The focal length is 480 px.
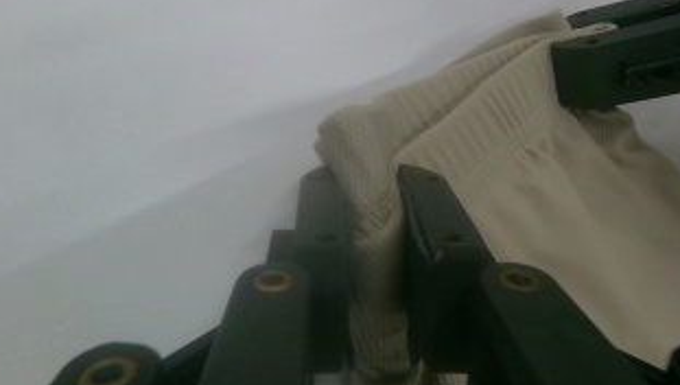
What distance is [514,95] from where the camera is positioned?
0.158m

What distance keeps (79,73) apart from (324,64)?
0.070 metres

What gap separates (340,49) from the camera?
0.155 metres

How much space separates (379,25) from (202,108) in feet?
0.249

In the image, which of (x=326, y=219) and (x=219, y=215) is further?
(x=219, y=215)

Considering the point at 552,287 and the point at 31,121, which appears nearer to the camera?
the point at 552,287

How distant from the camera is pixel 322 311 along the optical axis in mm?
74

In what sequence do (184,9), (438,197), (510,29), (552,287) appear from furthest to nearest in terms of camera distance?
1. (510,29)
2. (184,9)
3. (438,197)
4. (552,287)

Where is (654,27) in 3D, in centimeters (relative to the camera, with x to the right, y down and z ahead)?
(10.2, -5.3, 15.4)

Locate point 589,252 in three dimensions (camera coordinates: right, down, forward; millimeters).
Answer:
(73, 18, 141)

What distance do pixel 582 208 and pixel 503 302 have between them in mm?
104

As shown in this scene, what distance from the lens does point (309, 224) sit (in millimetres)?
82

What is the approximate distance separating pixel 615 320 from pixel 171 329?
0.112 meters

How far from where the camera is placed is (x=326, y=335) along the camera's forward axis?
0.076 metres

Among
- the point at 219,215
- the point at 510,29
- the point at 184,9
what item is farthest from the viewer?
the point at 510,29

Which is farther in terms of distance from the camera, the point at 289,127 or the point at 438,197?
the point at 289,127

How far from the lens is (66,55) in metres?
0.119

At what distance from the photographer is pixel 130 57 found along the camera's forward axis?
0.125 meters

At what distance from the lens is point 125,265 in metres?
0.100

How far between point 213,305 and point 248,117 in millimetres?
52

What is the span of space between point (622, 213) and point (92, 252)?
16.1cm

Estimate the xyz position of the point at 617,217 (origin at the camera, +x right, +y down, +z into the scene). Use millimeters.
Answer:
(92, 8, 160)

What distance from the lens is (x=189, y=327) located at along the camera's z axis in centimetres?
10.0
